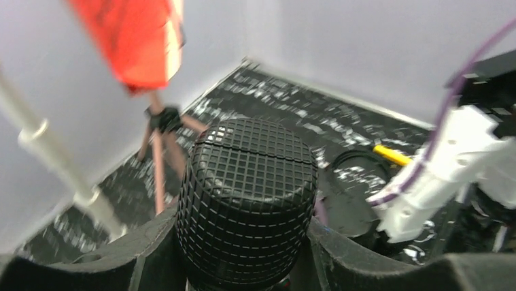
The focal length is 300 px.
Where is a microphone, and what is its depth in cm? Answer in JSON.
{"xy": [247, 197], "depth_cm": 7.8}
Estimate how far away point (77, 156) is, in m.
0.70
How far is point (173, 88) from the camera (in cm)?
85.4
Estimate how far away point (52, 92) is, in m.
0.61
